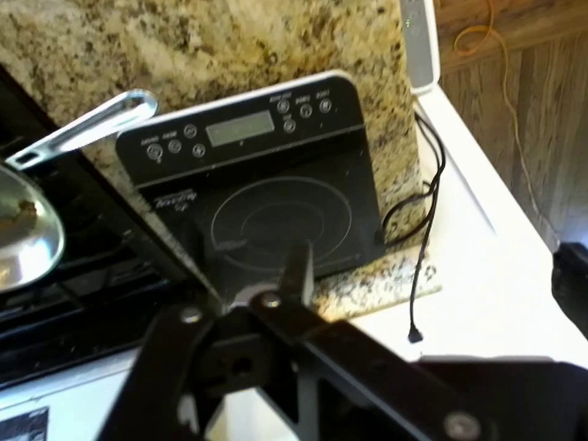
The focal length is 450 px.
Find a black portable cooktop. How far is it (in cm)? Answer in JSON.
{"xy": [281, 209], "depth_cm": 61.6}
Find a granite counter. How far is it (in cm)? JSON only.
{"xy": [232, 43], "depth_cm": 53.5}
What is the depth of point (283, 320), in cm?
10.9
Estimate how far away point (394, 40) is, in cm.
58.8
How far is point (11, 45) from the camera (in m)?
0.477
